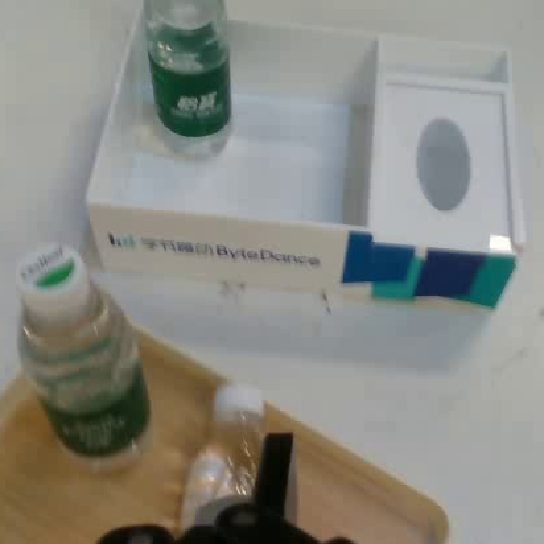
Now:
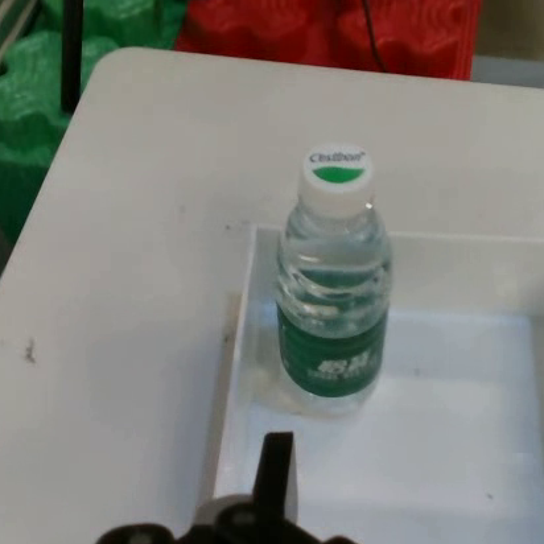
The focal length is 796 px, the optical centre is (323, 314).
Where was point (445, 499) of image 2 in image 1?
[270, 214]
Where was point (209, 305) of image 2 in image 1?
[108, 85]
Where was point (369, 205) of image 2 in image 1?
out of view
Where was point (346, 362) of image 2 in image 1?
[197, 100]
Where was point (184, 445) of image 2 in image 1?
[83, 174]
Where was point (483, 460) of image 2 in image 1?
[300, 192]
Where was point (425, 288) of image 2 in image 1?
[270, 74]
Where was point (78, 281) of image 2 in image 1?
[8, 63]
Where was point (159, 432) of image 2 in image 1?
[65, 164]
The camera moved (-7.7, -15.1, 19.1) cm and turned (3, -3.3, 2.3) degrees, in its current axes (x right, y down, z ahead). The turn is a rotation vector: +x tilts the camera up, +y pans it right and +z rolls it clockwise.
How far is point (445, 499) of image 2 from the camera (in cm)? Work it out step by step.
Same point in image 1: (270, 214)
Lens distortion: small
Without the rotation = (270, 214) rotated by (-3, 3.3, -2.3) degrees = (313, 258)
Shift in y = 258 − 499 = -241 px
Pixels from centre = 258 − 314 = -56 px
Depth = (focal length × move down − pixels from centre × move ahead) ÷ shift = (796 × (-15.1) − (-56) × 19.1) ÷ (-241) = (-12019.6 − (-1069.6)) ÷ (-241) = -10950 ÷ (-241) = 45.4 cm
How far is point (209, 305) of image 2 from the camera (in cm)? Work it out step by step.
Same point in image 1: (108, 85)
Lens distortion: small
Without the rotation = (108, 85) rotated by (-3, 3.3, -2.3) degrees = (151, 140)
Shift in y = 140 − 305 = -165 px
Pixels from centre = 140 − 314 = -174 px
Depth = (focal length × move down − pixels from centre × move ahead) ÷ shift = (796 × (-15.1) − (-174) × 19.1) ÷ (-165) = (-12019.6 − (-3323.4)) ÷ (-165) = -8696.2 ÷ (-165) = 52.7 cm
